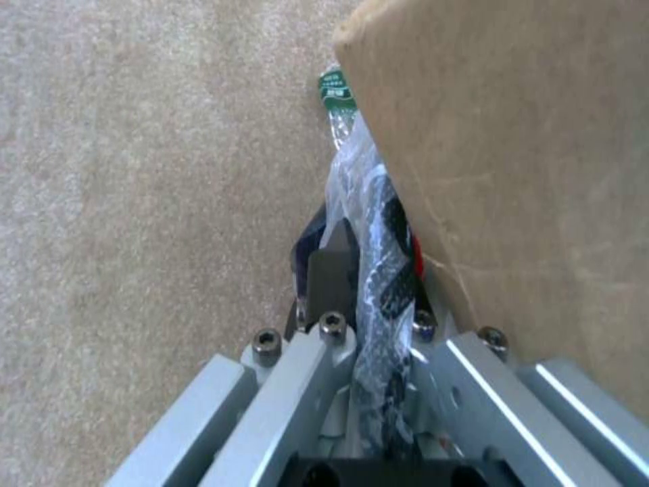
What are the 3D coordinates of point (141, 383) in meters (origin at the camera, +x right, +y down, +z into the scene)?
(-0.189, 0.109, 0.340)

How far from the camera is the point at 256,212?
404mm

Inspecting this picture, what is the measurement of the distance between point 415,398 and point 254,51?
428 millimetres

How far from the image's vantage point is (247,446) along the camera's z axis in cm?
6.5

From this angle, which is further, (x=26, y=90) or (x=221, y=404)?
(x=26, y=90)

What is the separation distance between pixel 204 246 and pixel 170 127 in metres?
0.118

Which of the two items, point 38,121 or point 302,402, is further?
point 38,121

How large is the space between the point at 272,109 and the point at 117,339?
0.272 meters

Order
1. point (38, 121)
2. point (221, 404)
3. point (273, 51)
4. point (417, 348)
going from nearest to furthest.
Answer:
1. point (221, 404)
2. point (417, 348)
3. point (38, 121)
4. point (273, 51)

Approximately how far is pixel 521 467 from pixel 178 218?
0.379 metres

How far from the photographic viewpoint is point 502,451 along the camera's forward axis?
72 millimetres

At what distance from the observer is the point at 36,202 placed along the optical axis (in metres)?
0.344

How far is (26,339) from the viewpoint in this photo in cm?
32.2

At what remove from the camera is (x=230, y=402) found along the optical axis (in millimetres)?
78

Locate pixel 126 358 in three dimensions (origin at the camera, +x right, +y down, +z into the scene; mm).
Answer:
(-205, 89, 341)

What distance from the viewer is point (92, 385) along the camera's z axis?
0.329m

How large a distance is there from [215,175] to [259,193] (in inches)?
2.16

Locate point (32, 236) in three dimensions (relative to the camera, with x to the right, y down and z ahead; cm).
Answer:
(-30.2, -0.6, 33.8)

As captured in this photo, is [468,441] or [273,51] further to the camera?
[273,51]

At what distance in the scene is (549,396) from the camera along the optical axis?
79 millimetres

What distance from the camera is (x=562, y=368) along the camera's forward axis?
8.2cm

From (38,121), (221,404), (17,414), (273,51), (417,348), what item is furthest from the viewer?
(273,51)

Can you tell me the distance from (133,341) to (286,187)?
0.708 feet
